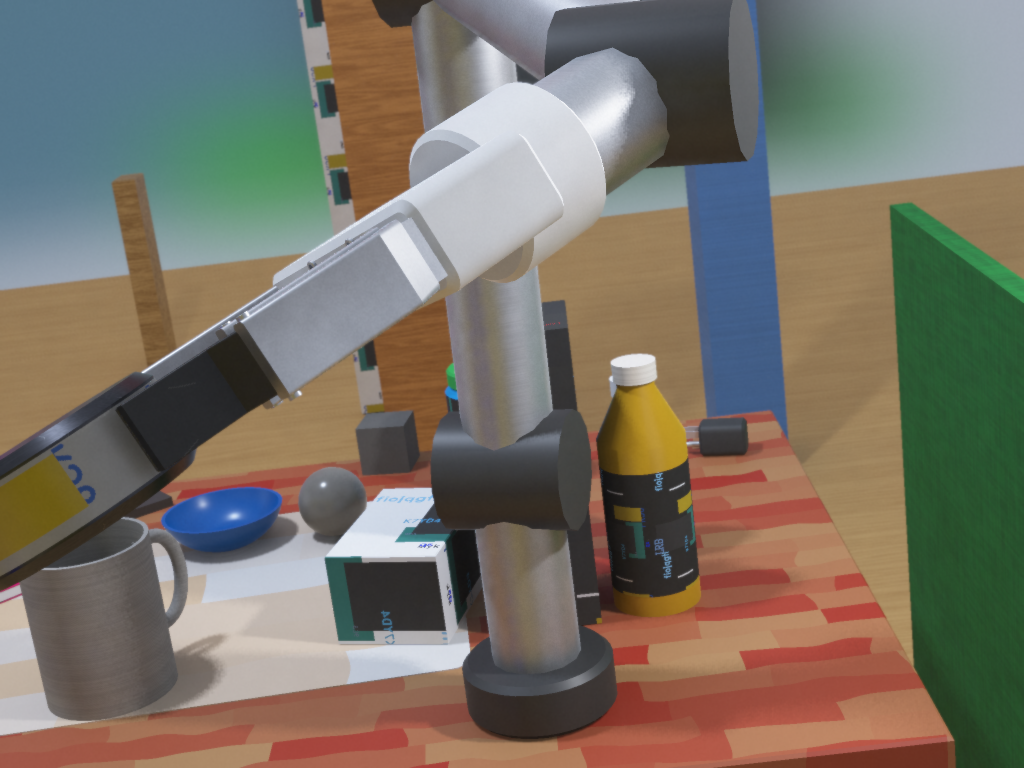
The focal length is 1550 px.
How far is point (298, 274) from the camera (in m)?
0.603
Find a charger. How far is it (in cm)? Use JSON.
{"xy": [720, 436], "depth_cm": 134.8}
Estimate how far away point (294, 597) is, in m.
1.175
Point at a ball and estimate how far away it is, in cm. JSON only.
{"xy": [332, 500], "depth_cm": 125.5}
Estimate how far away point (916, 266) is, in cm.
134.3
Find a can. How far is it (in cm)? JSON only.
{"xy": [74, 482], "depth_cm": 47.1}
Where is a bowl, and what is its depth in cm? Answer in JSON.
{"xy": [223, 516], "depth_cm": 133.4}
